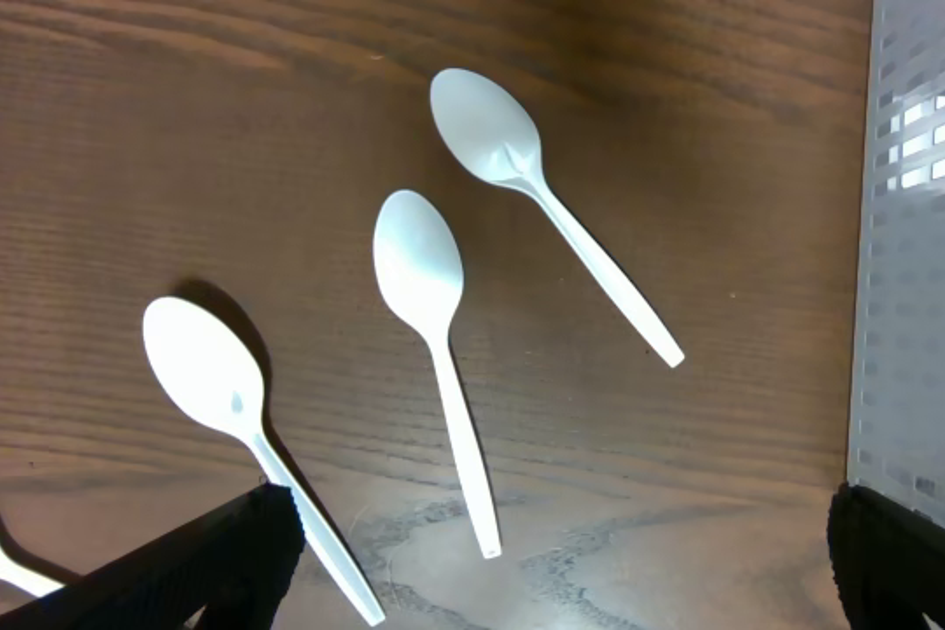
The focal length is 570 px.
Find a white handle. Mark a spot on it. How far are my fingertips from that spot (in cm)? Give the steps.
Where the fingertips would meet: at (551, 517), depth ≈ 9.5 cm
White handle: at (461, 431), depth ≈ 25.5 cm
Ahead = object depth - fingertip depth = 25.5 - 9.5 = 16.0 cm
Right of the fingertips ≈ -4.2 cm
Down from the fingertips ≈ 1.8 cm
Distance = √(ahead² + right² + down²) = √(16.0² + (-4.2)² + 1.8²) = 16.6 cm
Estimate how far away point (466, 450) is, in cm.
25.6
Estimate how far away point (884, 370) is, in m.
0.250
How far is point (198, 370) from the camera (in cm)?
23.7
